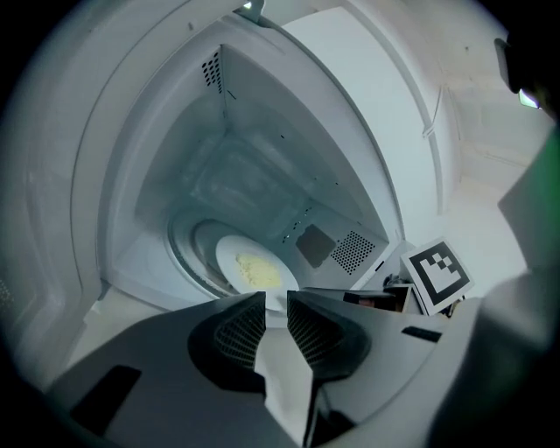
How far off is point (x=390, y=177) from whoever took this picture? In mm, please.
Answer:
105
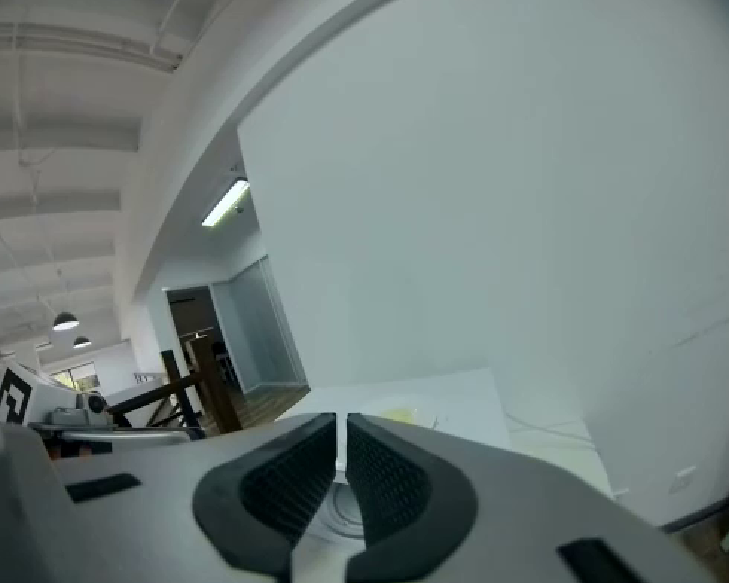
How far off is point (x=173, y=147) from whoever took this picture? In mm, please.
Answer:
1071
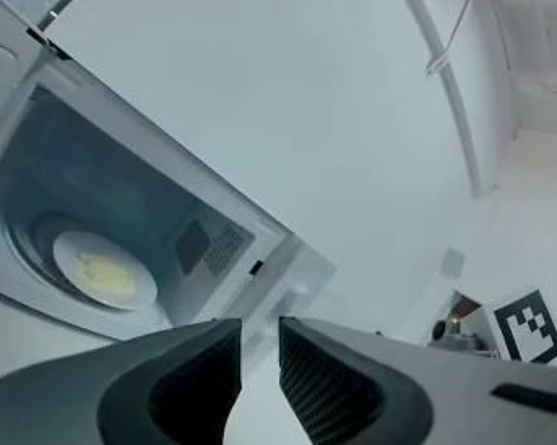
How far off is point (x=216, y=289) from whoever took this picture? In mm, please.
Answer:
315
